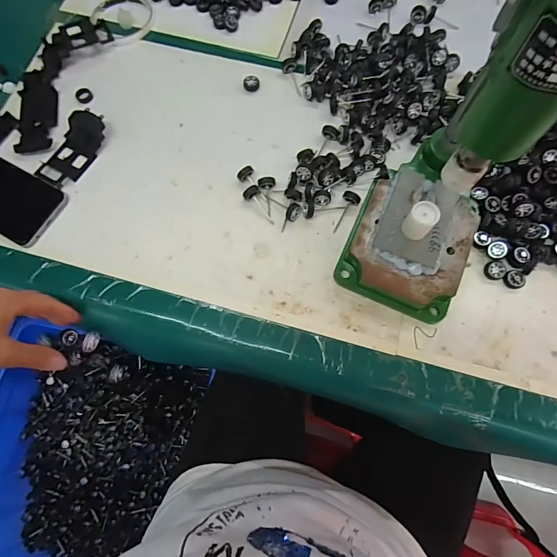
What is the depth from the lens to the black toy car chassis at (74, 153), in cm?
42.3
